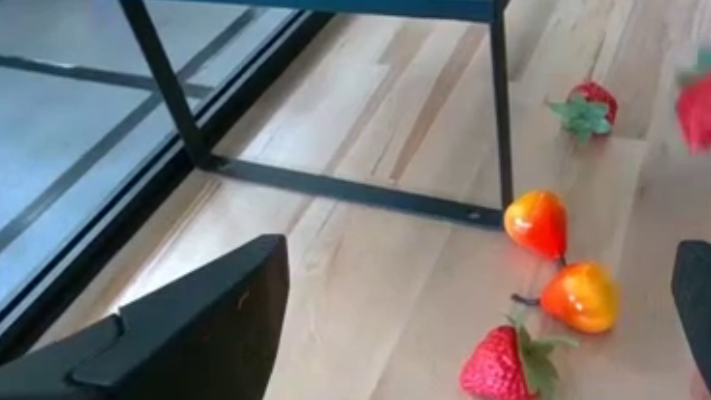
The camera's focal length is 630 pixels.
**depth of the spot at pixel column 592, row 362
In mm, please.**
268

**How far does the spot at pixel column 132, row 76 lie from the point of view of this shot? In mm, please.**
2262

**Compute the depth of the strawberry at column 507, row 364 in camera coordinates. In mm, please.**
251

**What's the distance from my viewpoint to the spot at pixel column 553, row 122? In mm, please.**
387

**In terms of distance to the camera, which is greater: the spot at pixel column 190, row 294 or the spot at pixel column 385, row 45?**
spot at pixel column 385, row 45

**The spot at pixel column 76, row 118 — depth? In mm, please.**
2127

